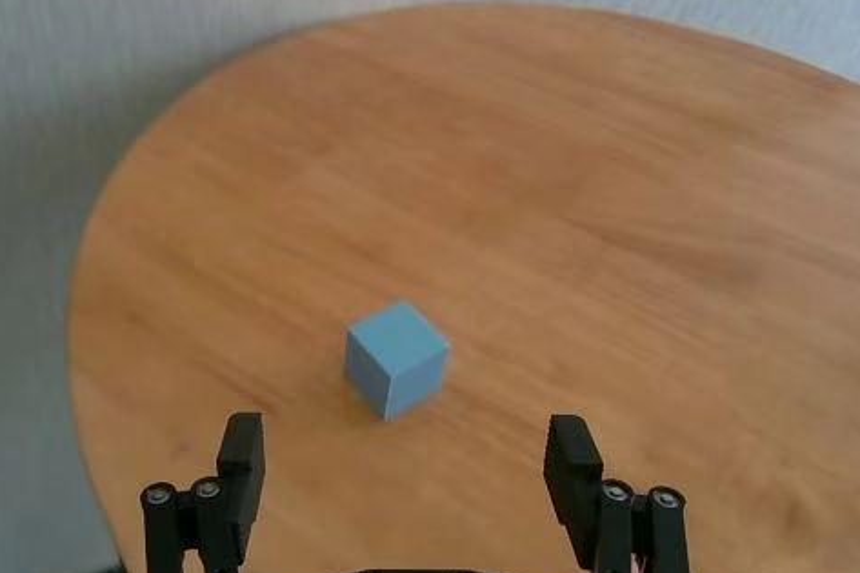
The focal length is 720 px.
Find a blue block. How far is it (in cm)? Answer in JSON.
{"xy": [395, 361], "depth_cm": 27.9}
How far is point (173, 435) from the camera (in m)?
0.28
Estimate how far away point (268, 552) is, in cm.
25.1
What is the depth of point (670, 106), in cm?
49.6
